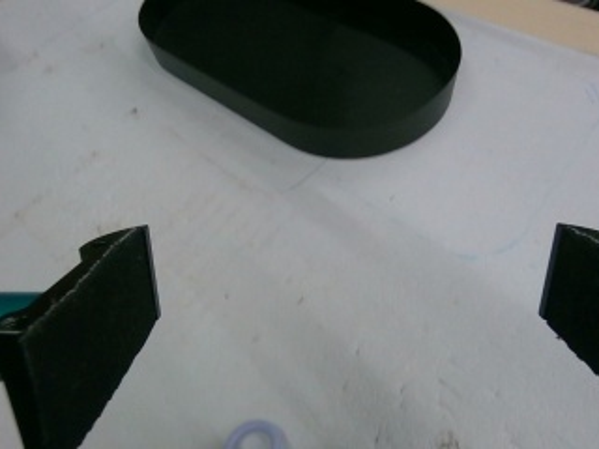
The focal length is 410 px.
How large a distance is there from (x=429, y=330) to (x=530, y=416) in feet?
0.190

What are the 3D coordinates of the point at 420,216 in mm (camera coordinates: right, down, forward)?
(74, -5, 250)

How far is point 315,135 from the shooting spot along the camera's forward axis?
26.9cm

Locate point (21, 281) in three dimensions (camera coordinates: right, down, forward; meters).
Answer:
(-0.181, 0.037, 0.266)

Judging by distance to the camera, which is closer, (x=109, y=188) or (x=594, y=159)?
(x=594, y=159)

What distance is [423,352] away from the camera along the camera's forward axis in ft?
0.682

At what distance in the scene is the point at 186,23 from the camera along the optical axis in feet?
1.297

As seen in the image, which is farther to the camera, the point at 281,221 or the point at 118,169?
the point at 118,169

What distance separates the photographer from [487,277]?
0.224 metres

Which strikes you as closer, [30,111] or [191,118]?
[191,118]

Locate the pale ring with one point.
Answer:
[255, 436]

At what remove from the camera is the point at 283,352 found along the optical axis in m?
0.215

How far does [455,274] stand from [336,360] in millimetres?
83

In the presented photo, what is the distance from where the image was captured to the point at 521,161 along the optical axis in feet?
0.853

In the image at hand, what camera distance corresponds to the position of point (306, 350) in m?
0.214

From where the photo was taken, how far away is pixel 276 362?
0.699 feet

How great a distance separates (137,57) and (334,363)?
0.330 meters

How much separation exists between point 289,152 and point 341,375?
0.156 meters
